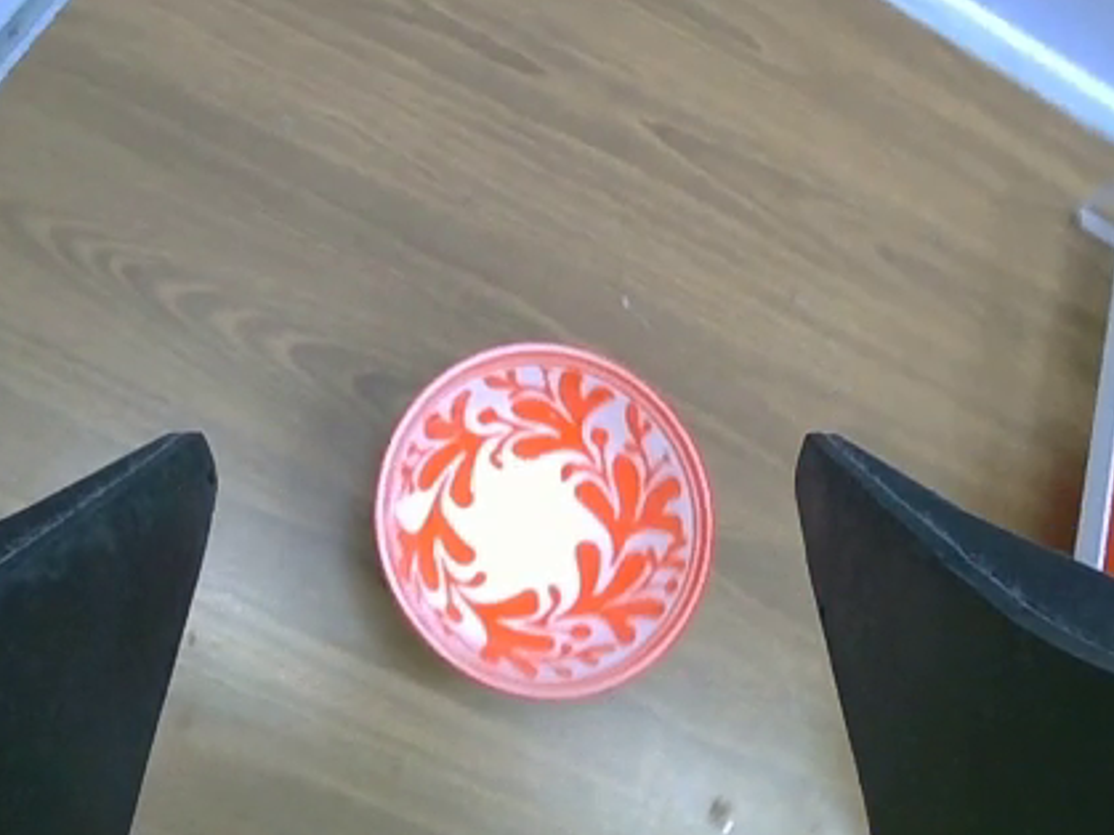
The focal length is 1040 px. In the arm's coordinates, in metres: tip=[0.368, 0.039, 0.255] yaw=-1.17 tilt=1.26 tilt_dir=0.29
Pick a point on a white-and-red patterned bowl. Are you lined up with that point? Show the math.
White-and-red patterned bowl: at (546, 517)
Where the gripper would land if lowered straight down: (321, 622)
Gap right in the image ≈ 0.076 m
Gap up in the image ≈ 0.038 m
Image right, in the arm's axes = (cos(yaw), sin(yaw)) = (cos(-1.17), sin(-1.17)) = (0.390, -0.921)
Image up, in the arm's axes = (-sin(yaw), cos(yaw)) = (0.921, 0.390)
Move = gap right × image right + gap up × image up = 0.076 × (0.390, -0.921) + 0.038 × (0.921, 0.390) = (0.065, -0.055) m
Goal = tip + move = (0.368, 0.039) + (0.065, -0.055) = (0.433, -0.016) m
Distance to move = √(0.065² + (-0.055)²) = 0.085 m
Lined up (within 0.02 m)? 0.085 ≥ 0.02, so no
